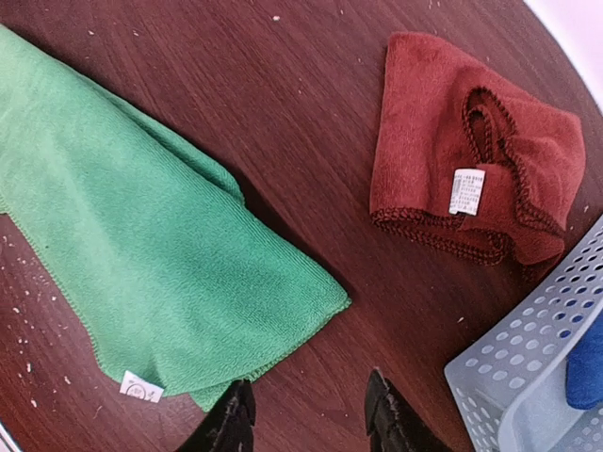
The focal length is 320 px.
Farther from the gripper's fingertips: the rust-red towel at (453, 115) or the green towel at (191, 298)? The rust-red towel
Is the gripper positioned right of where the grey-blue plastic basket at (507, 379) is? (yes/no) No
To get to the grey-blue plastic basket at (507, 379), what vertical direction in the photo does the green towel at (191, 298) need to move in? Down
